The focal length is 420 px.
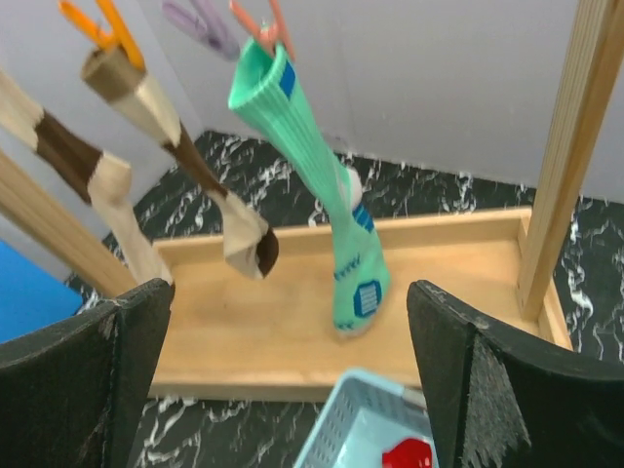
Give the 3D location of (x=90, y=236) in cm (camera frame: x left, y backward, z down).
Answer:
(27.3, -51.5, 0.3)

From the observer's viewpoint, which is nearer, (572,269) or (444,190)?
(572,269)

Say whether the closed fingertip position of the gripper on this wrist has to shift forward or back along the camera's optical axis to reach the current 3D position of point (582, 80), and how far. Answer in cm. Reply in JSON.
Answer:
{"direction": "forward", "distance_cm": 11.7}

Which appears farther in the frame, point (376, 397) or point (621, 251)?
point (621, 251)

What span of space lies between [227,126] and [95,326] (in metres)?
0.88

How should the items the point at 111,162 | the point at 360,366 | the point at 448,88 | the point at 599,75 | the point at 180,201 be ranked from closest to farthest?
the point at 599,75 → the point at 111,162 → the point at 360,366 → the point at 448,88 → the point at 180,201

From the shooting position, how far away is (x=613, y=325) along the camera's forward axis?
1.589 ft

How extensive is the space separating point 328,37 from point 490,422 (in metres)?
0.65

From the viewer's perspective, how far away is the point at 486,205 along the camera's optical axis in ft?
2.10

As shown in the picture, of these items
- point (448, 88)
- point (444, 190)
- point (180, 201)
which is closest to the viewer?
point (448, 88)

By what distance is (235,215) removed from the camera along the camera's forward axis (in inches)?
15.52

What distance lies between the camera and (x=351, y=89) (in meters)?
0.69

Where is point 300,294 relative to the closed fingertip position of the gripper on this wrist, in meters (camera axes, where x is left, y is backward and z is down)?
(0.007, -0.462, 0.069)

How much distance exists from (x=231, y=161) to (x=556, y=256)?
2.093ft

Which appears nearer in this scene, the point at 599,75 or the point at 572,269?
the point at 599,75

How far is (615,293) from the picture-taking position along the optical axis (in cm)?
50.6

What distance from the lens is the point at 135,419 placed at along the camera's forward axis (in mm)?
117

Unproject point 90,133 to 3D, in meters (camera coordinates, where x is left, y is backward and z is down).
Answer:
(0.410, -0.775, -0.186)

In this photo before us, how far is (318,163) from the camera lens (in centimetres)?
35.4

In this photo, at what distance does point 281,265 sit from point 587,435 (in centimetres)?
60.2

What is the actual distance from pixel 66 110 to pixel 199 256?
354mm

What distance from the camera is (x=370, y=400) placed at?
1.505ft

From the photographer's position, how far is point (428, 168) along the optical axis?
0.72 meters

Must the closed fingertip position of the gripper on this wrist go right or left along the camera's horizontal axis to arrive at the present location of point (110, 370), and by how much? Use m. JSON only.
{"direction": "left", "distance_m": 0.040}

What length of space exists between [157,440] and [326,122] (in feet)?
1.87

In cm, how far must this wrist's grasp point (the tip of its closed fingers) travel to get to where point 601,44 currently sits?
23.5

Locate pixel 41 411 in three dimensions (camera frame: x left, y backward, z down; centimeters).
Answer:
(4.9, -7.5, 3.2)
